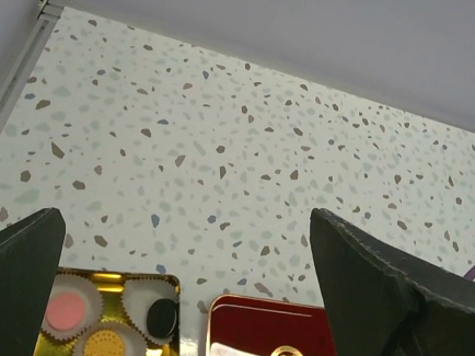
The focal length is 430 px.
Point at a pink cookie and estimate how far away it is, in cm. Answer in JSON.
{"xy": [66, 306], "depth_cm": 51.7}
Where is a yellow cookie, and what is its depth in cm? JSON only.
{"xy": [103, 351], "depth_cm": 49.6}
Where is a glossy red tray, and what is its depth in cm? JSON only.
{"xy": [256, 336], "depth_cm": 57.7}
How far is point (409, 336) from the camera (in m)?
0.079
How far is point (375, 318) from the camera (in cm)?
9.4
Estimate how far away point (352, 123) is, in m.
0.884
